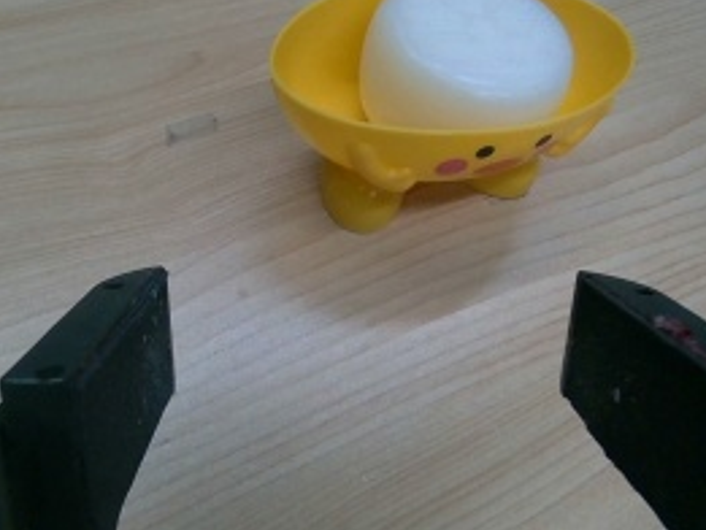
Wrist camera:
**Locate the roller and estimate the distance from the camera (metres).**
roller not visible

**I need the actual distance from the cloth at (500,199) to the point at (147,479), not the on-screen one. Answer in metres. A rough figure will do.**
no cloth visible

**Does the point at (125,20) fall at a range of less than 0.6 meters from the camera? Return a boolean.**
true

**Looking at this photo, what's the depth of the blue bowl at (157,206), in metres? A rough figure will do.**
not in frame

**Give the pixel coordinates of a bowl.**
(312,63)

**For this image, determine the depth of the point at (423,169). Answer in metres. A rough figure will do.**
0.18 meters

